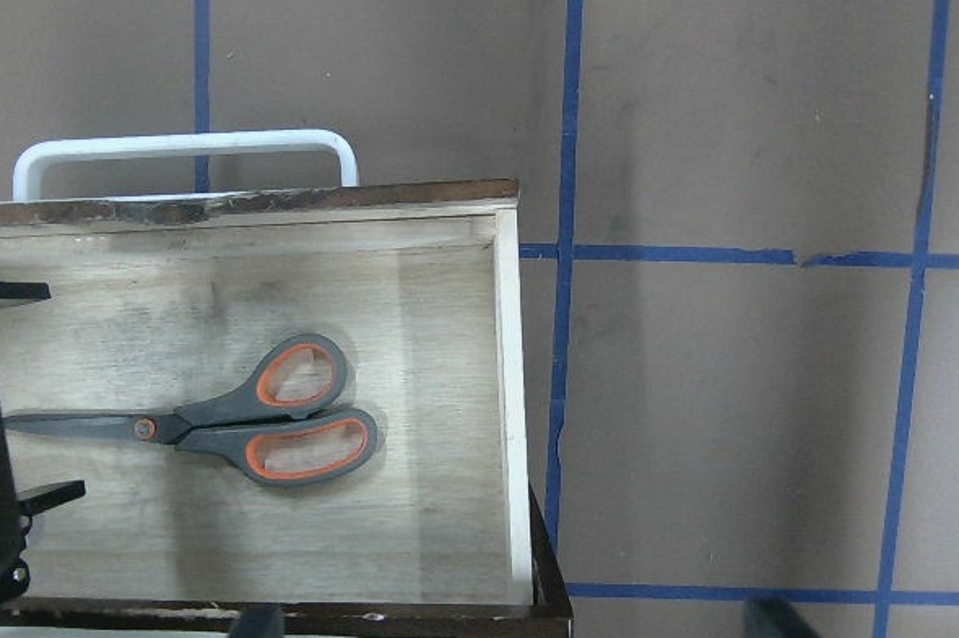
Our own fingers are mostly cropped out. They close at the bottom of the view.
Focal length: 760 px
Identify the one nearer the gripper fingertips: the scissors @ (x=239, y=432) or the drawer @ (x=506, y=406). drawer
